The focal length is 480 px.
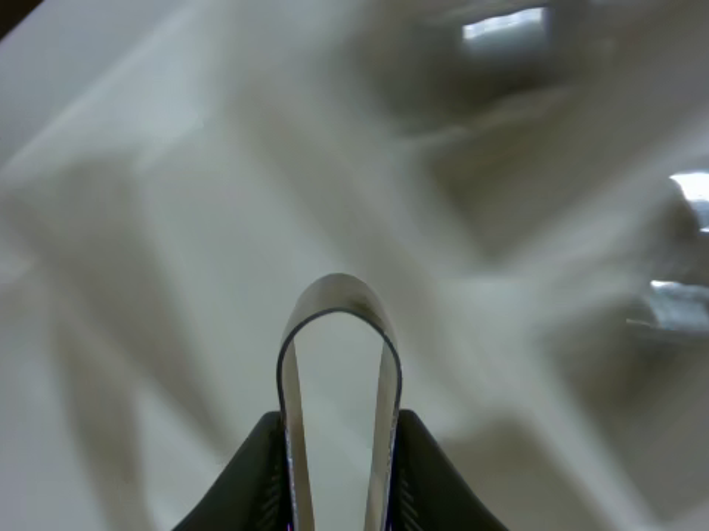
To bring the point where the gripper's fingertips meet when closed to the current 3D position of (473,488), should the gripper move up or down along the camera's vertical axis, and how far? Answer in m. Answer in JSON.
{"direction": "down", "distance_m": 0.055}

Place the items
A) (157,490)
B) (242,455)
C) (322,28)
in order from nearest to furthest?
(242,455), (322,28), (157,490)

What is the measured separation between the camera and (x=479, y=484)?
191mm

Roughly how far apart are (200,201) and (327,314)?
59 mm

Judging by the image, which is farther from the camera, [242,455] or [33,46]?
[33,46]

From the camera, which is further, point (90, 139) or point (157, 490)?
point (157, 490)

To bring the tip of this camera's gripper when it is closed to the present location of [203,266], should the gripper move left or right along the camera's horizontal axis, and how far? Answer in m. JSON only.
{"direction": "left", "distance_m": 0.049}

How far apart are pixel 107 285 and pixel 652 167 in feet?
0.615

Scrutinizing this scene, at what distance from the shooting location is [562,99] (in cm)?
15.0

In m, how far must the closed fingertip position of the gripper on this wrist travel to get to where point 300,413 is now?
0.091

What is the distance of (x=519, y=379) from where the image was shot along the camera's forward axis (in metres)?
0.175

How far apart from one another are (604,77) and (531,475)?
0.477 ft

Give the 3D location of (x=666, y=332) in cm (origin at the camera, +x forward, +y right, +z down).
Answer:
(17.3, 11.2, 2.4)

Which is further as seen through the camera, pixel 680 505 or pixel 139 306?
pixel 680 505

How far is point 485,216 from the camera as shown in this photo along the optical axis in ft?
0.525

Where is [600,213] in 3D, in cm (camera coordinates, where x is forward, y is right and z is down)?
(16.0, 8.1, -1.7)

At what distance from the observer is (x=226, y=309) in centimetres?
16.8

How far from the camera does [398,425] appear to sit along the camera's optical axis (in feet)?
0.278

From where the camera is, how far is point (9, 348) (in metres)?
0.170

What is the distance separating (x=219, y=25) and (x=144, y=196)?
0.195 ft

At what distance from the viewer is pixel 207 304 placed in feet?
0.547

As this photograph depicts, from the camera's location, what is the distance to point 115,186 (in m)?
0.157

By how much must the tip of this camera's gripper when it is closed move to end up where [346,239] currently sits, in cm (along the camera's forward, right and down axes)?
(6.7, 0.0, -4.3)

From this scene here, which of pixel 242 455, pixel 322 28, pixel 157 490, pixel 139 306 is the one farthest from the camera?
pixel 157 490

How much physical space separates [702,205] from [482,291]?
0.256 feet

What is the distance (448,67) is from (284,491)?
12.8 cm

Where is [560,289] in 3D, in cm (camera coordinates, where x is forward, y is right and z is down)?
(16.5, 7.0, 0.8)
